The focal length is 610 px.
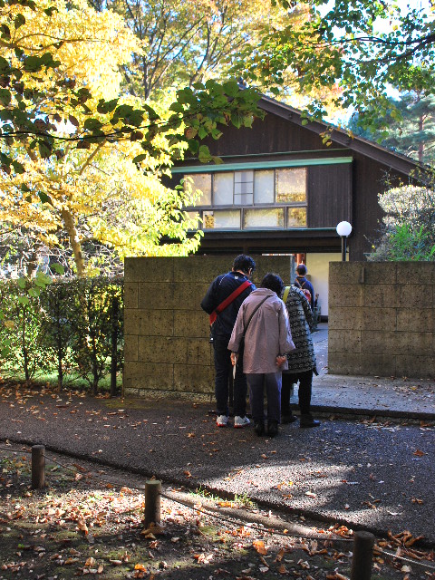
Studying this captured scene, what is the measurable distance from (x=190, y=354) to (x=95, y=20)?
626 centimetres

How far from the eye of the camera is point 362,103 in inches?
465

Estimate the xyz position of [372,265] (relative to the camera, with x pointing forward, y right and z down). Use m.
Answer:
(9.81, 2.50, -0.40)

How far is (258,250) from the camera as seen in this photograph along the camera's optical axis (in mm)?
25219

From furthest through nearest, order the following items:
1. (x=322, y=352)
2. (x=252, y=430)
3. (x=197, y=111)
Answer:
(x=322, y=352), (x=252, y=430), (x=197, y=111)

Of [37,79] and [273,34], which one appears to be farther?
[273,34]

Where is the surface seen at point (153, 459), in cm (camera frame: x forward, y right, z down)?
(573, -60, 160)

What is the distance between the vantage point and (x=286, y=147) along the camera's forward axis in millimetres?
23344

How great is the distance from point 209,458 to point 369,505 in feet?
5.69

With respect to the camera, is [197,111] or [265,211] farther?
[265,211]

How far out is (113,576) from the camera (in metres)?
3.49

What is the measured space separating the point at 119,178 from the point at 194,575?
9.03 meters

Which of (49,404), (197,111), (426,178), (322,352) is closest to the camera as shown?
(197,111)

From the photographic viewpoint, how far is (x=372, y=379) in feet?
31.5

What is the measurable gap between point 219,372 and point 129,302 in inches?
82.5

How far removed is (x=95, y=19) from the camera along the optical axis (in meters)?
10.5

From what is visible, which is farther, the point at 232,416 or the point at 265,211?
the point at 265,211

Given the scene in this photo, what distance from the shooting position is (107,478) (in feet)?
17.4

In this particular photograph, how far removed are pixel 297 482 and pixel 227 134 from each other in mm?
20615

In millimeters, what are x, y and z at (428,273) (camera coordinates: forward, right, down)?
(9562, 3320, -264)

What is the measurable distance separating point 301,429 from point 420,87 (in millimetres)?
8012

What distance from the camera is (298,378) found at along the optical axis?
23.0 feet

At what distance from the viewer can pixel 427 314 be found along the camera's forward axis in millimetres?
9594
